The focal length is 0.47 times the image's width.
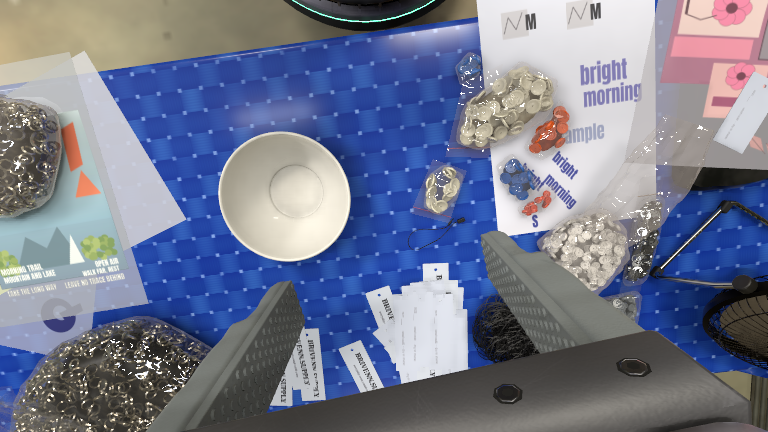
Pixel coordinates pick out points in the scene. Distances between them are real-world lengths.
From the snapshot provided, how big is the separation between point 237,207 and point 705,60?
574mm

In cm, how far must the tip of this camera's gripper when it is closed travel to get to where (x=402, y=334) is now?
36.7

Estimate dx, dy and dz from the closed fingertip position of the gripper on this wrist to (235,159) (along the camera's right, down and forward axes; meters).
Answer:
(-0.171, -0.095, 0.237)

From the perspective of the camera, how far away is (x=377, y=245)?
50.3 cm

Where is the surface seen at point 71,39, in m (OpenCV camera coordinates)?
(-0.664, -0.375, 0.788)

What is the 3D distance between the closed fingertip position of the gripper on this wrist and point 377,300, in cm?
34.6

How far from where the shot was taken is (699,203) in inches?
19.31

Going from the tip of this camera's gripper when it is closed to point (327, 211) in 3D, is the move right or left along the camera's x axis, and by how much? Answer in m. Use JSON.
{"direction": "left", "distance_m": 0.075}

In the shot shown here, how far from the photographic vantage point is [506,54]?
454 millimetres

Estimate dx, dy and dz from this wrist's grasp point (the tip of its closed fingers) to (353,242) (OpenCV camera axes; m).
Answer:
(-0.044, 0.005, 0.319)

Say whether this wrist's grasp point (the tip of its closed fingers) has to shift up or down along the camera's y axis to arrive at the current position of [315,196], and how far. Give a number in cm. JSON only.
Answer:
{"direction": "up", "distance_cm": 5.7}

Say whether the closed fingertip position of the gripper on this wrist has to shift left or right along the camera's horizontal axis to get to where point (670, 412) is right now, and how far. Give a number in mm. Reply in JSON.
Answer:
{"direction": "right", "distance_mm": 37}

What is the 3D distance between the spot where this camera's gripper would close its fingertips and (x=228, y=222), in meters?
0.306

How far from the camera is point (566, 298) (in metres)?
0.104

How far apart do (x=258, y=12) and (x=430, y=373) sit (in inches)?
30.34

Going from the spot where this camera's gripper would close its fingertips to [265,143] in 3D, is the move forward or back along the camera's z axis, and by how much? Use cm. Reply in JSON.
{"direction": "forward", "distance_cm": 24.7}

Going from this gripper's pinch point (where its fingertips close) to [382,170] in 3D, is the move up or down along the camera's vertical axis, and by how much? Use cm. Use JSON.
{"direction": "up", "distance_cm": 9.1}

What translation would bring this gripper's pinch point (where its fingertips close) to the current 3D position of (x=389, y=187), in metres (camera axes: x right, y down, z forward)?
(0.004, -0.069, 0.304)

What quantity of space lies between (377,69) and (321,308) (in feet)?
1.073

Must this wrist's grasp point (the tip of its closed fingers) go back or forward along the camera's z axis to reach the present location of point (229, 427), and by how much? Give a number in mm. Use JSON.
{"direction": "back", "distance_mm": 112}
